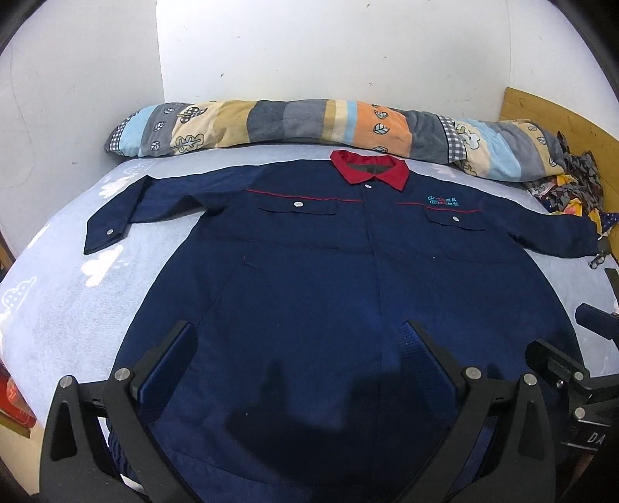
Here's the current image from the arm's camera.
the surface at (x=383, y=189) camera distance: 414 mm
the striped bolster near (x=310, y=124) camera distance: 616 mm
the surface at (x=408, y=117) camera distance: 602 mm
